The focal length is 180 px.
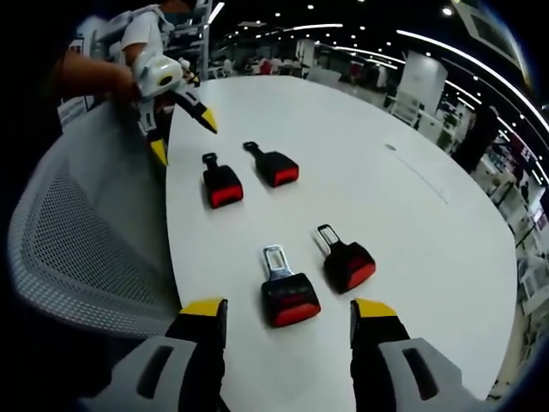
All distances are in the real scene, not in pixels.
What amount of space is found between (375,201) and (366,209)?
0.113 feet

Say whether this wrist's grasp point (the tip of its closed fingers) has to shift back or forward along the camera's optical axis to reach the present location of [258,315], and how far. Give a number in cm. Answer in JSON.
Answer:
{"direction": "forward", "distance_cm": 4.1}

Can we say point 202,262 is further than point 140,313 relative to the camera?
Yes

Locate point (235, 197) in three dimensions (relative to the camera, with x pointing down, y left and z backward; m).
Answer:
(-0.023, 0.064, -0.259)

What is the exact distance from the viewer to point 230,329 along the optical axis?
15.3 centimetres

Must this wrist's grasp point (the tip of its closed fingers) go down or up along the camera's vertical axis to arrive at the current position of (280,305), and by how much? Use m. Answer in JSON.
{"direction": "down", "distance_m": 0.021}

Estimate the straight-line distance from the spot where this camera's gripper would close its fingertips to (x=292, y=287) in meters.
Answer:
0.040

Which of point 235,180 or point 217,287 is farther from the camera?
point 235,180

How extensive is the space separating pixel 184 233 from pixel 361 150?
0.448 metres

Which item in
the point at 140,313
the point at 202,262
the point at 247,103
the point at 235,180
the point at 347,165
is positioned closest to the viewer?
the point at 140,313

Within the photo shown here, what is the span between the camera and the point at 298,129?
1.533 ft

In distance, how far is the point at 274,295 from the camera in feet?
0.516

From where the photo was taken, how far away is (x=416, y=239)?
9.83 inches

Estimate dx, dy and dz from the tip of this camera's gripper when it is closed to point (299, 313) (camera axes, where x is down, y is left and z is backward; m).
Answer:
(0.031, -0.014, -0.026)

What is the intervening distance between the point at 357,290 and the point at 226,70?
18.250 ft

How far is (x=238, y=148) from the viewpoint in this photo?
1.210 ft

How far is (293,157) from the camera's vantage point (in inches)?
14.24

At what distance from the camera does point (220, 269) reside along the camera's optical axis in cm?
19.6

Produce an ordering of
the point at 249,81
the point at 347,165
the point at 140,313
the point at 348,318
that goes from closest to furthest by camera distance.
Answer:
the point at 140,313, the point at 348,318, the point at 347,165, the point at 249,81

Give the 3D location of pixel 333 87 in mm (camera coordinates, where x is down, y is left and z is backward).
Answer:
(-1079, -453, -1237)

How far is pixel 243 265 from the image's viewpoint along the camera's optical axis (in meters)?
0.202

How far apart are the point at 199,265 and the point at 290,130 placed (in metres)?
0.403

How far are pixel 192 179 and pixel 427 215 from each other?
18.54 inches

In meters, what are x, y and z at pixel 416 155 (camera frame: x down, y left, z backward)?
(-0.207, -0.487, -0.495)

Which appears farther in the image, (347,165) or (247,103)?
(247,103)

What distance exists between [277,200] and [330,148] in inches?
8.94

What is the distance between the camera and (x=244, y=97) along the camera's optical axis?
696mm
